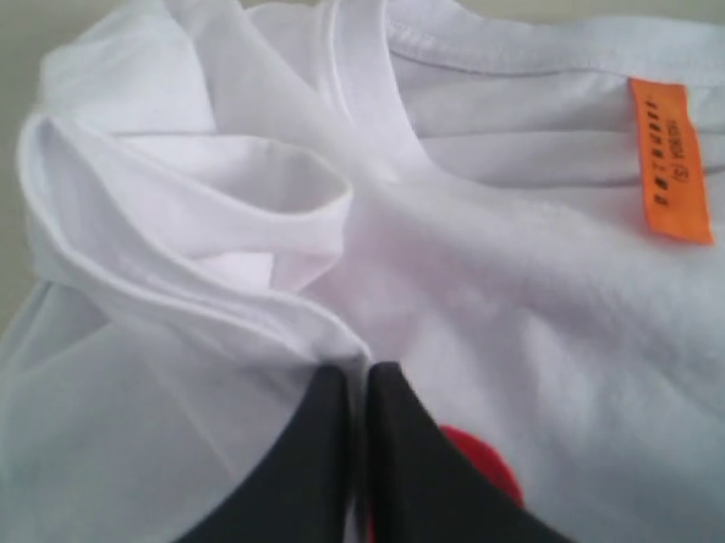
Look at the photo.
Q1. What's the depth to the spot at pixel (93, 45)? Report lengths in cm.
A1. 16.3

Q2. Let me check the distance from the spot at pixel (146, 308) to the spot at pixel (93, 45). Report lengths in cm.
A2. 8.0

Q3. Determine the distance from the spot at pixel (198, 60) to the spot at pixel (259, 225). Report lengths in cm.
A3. 6.3

